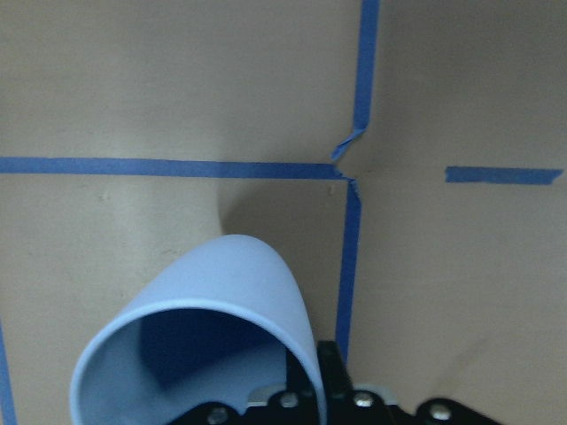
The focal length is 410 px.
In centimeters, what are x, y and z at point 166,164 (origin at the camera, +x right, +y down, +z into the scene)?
(-7.4, -2.9, 25.2)

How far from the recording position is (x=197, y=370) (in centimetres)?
19.5

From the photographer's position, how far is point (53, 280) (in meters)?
0.271

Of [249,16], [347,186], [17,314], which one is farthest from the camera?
[17,314]

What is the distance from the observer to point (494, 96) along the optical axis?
244 millimetres

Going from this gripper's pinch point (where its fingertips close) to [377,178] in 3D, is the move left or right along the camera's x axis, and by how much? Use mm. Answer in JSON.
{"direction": "right", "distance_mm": 45}

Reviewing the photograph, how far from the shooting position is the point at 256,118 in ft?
0.805

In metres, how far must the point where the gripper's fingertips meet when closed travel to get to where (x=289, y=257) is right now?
0.113

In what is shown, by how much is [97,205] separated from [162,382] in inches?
5.13

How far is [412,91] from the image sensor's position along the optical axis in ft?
0.795

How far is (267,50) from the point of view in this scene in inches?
9.26

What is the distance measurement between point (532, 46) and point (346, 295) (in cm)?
18.8

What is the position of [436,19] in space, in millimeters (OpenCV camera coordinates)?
(84, -110, 232)

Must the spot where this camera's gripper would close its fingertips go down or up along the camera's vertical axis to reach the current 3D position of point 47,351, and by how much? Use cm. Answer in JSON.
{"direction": "down", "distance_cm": 3.9}

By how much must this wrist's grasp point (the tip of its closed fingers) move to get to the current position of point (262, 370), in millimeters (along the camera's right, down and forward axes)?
(-24, 18, 38)

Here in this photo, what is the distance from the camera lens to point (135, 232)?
26.3 centimetres

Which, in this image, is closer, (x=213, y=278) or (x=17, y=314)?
(x=213, y=278)

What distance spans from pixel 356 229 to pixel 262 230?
61 millimetres

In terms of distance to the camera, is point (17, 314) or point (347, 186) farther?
point (17, 314)

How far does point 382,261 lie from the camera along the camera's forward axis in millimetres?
271

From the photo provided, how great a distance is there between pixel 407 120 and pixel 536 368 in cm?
20.5

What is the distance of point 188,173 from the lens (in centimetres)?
25.3

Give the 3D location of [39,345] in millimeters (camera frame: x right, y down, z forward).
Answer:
(-173, 93, 285)

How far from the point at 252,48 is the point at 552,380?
311 millimetres

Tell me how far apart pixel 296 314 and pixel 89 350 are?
0.233 feet

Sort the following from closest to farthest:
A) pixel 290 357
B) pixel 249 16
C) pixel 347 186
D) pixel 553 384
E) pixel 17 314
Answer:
pixel 290 357 < pixel 249 16 < pixel 347 186 < pixel 17 314 < pixel 553 384

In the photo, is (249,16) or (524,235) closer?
(249,16)
